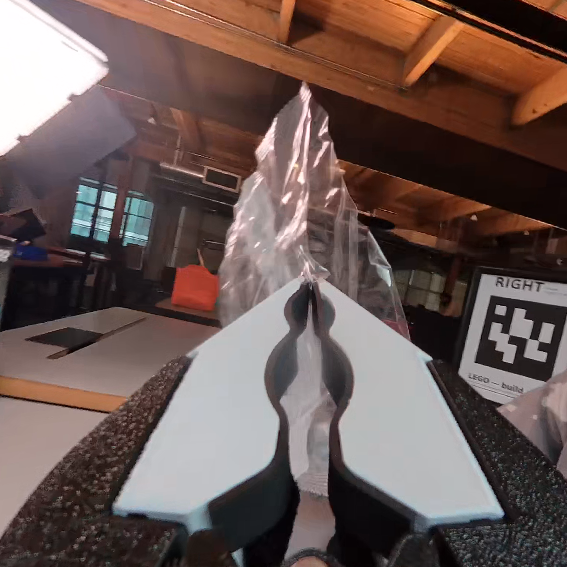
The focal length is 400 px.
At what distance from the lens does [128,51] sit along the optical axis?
424.8cm

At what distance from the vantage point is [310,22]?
3.97 meters

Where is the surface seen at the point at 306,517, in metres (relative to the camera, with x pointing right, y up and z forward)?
(0.032, -0.308, 0.496)

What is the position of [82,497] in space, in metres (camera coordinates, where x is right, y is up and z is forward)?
(-0.032, -0.035, 0.065)

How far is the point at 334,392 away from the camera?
103 mm

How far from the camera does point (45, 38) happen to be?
500 mm

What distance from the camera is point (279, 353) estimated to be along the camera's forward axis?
0.322 ft

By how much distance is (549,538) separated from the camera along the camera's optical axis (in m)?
0.05

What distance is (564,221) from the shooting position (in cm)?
448.4

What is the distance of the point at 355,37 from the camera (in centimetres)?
402.0

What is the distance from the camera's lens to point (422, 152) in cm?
428.4
